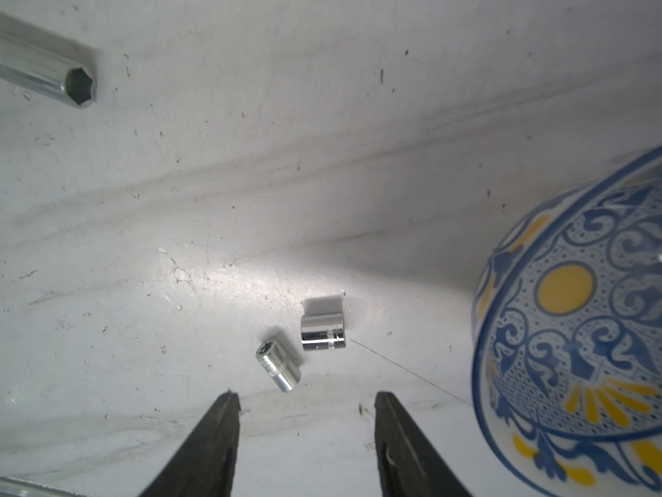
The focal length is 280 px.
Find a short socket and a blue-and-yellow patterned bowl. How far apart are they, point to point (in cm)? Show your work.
Short socket: at (274, 360), depth: about 14.6 cm
Blue-and-yellow patterned bowl: at (595, 306), depth: about 12.4 cm
Gap across the image: about 14.9 cm
Depth gap = 14.6 - 12.4 = 2.2 cm
Straight-line distance = sqrt(gap across the image^2 + depth gap^2) = sqrt(14.9^2 + 2.2^2) = 15.1 cm
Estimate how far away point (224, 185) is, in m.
0.13
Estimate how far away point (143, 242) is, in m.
0.14
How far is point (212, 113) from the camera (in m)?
0.12
